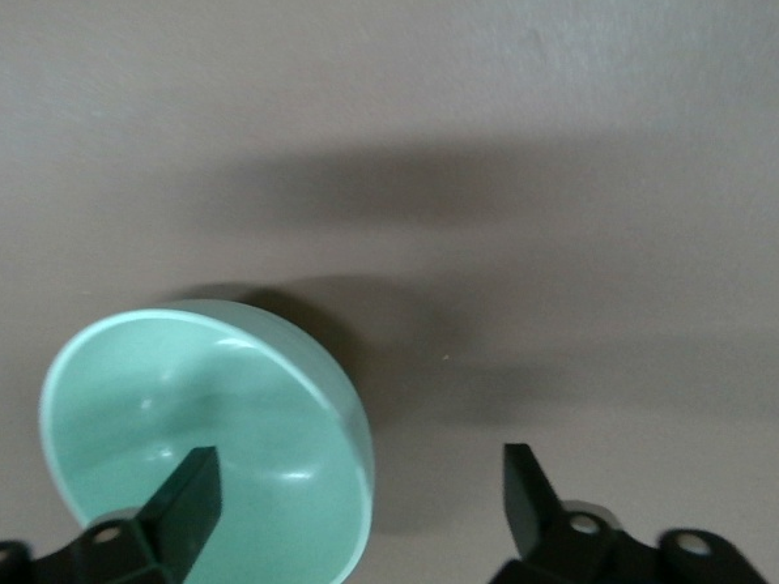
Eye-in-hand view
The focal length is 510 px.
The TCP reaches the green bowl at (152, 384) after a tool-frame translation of 10.0cm left, 0.0cm up and 6.9cm forward.
